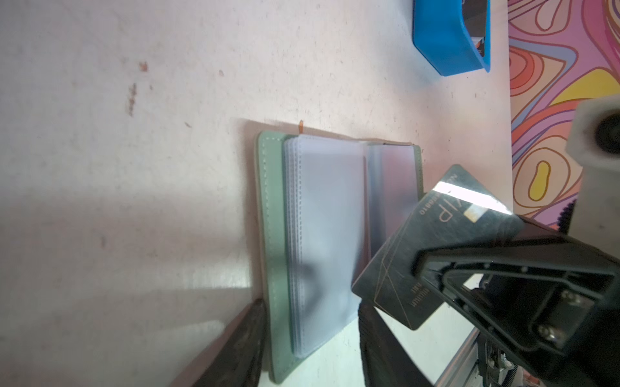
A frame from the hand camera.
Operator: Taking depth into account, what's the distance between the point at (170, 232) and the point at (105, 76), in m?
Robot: 0.049 metres.
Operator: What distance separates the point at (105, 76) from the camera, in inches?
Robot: 2.6 inches.
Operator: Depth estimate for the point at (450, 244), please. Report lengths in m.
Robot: 0.121 metres.
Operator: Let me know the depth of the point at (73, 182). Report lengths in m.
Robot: 0.061 metres.
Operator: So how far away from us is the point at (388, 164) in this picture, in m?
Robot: 0.147 metres.
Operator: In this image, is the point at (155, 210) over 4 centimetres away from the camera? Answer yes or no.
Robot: Yes.
